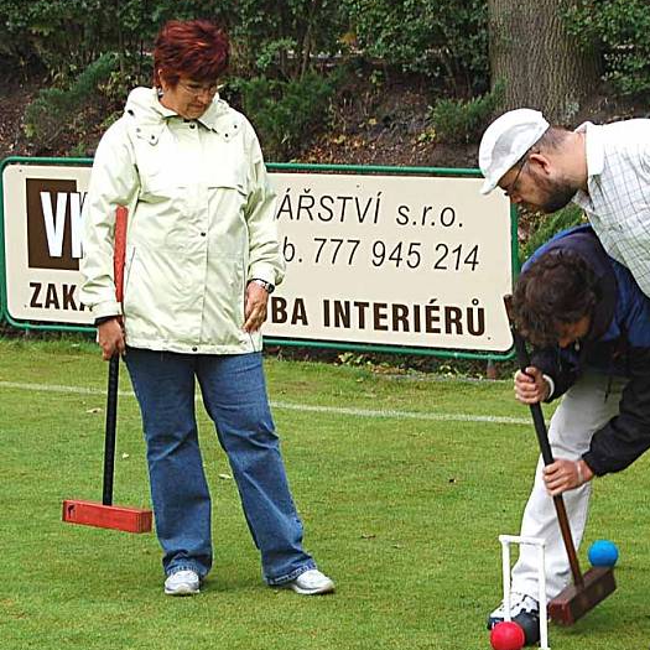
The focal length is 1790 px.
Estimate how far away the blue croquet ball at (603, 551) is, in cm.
585.9
